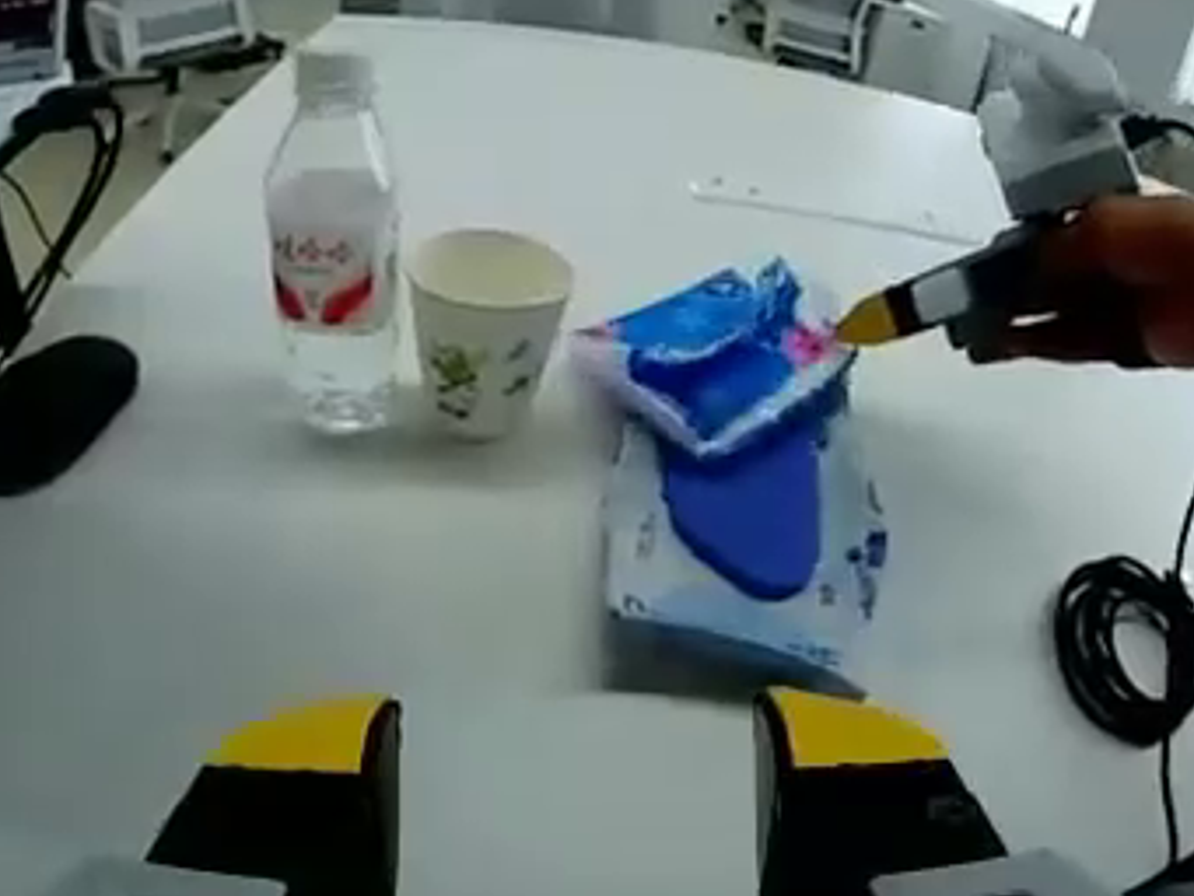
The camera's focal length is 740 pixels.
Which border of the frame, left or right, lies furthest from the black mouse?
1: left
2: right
2
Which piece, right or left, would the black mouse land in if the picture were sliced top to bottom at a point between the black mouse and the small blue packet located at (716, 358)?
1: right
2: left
2
